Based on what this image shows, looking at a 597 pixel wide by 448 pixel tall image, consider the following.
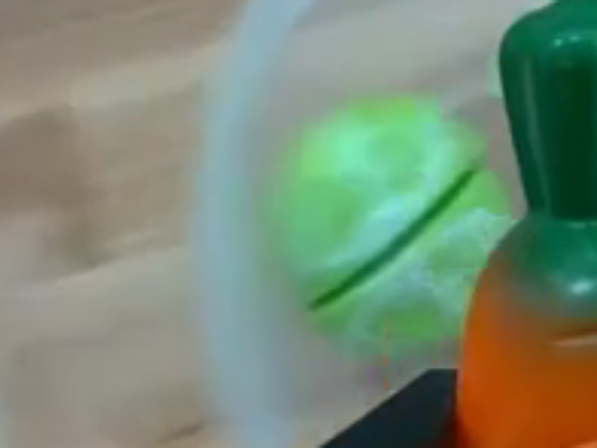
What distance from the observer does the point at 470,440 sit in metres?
0.09

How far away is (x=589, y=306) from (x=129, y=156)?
0.596ft

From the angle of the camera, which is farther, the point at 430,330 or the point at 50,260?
the point at 50,260

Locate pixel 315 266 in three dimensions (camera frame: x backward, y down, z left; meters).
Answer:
(-0.197, 0.008, -0.004)

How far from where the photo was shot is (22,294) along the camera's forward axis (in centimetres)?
25.3

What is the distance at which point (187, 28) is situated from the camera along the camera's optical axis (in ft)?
0.81

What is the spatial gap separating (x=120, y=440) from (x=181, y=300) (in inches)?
1.42

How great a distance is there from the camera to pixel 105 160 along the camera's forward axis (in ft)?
0.82

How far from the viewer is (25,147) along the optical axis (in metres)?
0.25

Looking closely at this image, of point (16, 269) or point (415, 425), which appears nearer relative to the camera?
point (415, 425)

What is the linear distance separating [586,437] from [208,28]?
18.2 centimetres

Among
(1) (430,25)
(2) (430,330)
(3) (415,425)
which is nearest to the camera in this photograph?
(3) (415,425)

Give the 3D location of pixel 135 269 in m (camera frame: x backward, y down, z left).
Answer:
(-0.248, 0.011, 0.036)

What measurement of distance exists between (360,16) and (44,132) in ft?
0.26

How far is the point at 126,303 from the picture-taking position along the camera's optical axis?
0.815 feet

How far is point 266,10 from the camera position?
0.24 m

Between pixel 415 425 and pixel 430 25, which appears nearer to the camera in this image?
pixel 415 425

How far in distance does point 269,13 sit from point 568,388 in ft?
0.58

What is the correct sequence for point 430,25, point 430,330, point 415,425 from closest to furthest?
point 415,425
point 430,330
point 430,25

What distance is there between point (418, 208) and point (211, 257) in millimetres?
71

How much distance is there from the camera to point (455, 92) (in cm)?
23.3

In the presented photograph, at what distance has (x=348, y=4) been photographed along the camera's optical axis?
239mm

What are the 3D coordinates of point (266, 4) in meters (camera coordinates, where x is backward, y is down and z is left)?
(-0.243, -0.052, 0.006)
